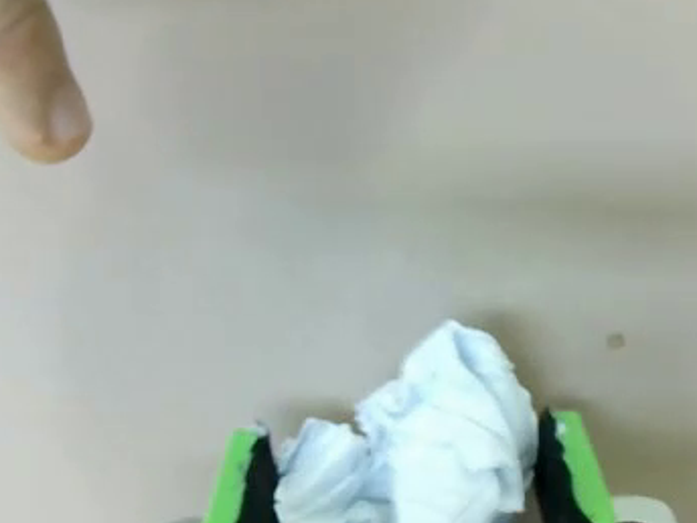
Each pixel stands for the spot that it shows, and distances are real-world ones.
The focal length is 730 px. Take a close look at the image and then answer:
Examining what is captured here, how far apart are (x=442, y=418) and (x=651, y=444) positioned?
5.2cm

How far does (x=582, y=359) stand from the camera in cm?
15.6

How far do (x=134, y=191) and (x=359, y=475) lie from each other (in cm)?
9.5

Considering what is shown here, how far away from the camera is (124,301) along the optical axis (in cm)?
18.6

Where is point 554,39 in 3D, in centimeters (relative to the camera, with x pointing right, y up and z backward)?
(4.7, 5.1, -16.2)

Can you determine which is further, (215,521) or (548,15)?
(548,15)

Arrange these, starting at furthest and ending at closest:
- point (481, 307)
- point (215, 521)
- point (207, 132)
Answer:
1. point (207, 132)
2. point (481, 307)
3. point (215, 521)

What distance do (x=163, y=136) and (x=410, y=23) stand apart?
69mm

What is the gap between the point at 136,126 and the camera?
189 millimetres

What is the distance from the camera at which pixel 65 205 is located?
0.635 ft

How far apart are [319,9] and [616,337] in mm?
106

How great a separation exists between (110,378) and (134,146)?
61 millimetres

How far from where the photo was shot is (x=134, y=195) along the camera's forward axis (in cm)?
18.8

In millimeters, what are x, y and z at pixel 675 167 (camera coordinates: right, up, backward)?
(72, 21, -153)

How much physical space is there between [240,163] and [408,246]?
47 millimetres

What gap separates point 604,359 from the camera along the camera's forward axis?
0.506ft

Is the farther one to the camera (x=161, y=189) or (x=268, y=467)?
(x=161, y=189)

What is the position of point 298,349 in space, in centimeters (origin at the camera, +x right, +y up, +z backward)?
(-1.2, -2.1, -17.3)

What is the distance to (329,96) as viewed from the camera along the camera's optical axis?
0.575ft

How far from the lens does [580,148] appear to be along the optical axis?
6.25 inches

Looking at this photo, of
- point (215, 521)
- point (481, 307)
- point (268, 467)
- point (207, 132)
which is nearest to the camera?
point (215, 521)

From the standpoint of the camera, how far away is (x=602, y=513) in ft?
0.36

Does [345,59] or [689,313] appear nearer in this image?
[689,313]
